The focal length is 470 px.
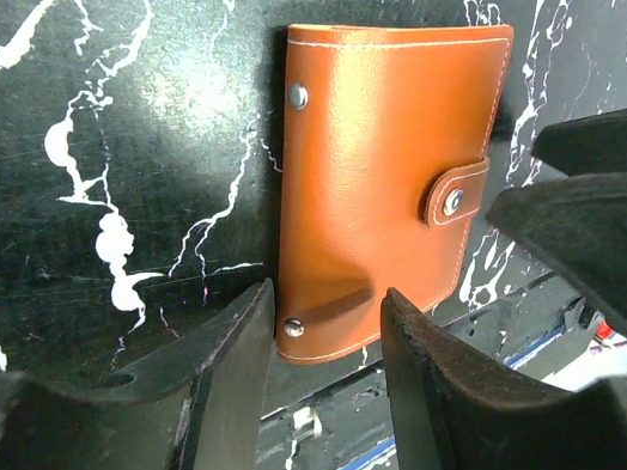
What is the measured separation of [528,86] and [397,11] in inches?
3.36

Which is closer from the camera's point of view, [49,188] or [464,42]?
[49,188]

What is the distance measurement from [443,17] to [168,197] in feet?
0.330

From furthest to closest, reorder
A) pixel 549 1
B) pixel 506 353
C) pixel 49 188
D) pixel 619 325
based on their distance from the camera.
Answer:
pixel 506 353 > pixel 549 1 > pixel 619 325 > pixel 49 188

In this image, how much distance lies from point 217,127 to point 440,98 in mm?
64

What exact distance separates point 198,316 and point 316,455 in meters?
0.123

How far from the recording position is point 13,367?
11.3 cm

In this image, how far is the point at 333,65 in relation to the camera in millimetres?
109

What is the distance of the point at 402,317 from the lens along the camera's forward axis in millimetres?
111

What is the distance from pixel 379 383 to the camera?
231 mm

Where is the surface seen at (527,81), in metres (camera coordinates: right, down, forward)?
(0.087, -0.063, 0.187)

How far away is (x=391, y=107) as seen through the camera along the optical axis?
122 mm

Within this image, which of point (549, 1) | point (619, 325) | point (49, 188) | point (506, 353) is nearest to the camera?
point (49, 188)

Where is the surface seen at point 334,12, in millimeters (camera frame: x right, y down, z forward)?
(6, -58, 121)

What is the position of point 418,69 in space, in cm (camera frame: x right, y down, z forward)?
(2.8, -4.3, 12.2)

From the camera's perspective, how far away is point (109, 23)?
0.093m

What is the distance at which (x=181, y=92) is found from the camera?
4.23 inches

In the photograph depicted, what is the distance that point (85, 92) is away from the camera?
9.6 centimetres

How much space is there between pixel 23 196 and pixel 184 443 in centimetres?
6.5

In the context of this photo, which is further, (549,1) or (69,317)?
(549,1)

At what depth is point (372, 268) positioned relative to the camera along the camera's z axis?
0.149 meters

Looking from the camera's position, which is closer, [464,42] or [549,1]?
[464,42]

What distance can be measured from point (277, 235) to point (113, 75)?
0.211ft
